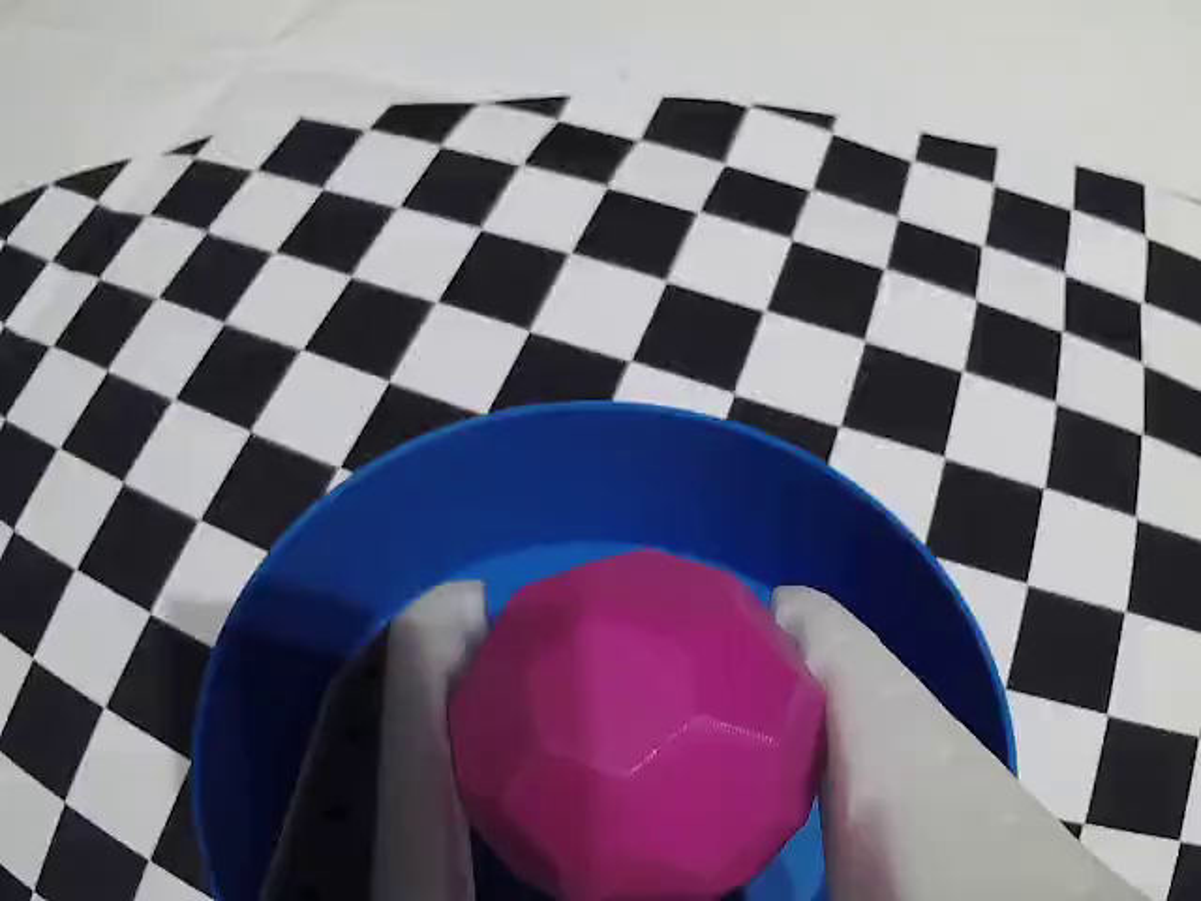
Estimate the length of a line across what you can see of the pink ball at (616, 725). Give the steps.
Real size: about 3.5 cm
Edge pixels: (449, 725), (822, 725)
Size in pixels = 822 - 449 = 373 px
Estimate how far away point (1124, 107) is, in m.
0.246
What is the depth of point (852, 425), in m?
0.187
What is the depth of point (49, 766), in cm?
14.0
